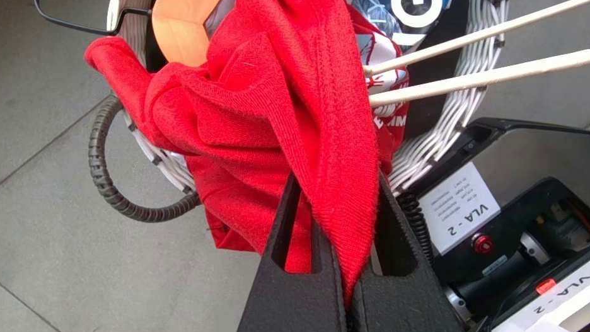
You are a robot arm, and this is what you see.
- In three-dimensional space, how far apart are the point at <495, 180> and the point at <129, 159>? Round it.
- 59 centimetres
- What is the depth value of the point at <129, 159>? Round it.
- 72 centimetres
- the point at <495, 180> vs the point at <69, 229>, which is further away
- the point at <69, 229>
